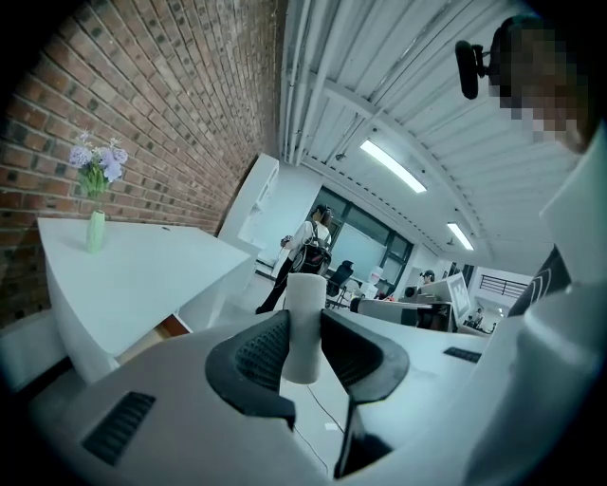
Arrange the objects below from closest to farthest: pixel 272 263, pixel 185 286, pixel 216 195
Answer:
pixel 185 286
pixel 216 195
pixel 272 263

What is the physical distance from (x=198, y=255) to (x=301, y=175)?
2752 mm

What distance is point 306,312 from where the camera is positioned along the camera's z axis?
0.099 metres

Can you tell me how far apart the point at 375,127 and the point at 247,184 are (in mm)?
1927

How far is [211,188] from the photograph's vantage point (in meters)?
1.239

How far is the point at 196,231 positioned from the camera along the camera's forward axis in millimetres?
1131

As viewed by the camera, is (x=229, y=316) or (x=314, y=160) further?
(x=314, y=160)

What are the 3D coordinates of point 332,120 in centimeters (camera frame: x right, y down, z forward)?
(42.4, -182.1, 177.4)

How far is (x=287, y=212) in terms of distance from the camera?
296.9cm

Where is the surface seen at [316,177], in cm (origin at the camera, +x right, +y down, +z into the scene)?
(26.3, -137.7, 300.8)

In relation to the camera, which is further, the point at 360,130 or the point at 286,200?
the point at 286,200

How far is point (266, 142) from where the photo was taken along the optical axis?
1830mm

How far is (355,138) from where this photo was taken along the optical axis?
6.246 ft

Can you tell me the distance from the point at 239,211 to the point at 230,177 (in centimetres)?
45.1

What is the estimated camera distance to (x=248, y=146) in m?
1.456

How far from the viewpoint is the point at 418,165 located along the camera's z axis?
5.563ft

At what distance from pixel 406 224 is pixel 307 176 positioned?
2.793 metres

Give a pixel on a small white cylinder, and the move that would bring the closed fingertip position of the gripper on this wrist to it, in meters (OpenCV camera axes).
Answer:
(303, 322), offset (-0.008, 0.007, -0.012)
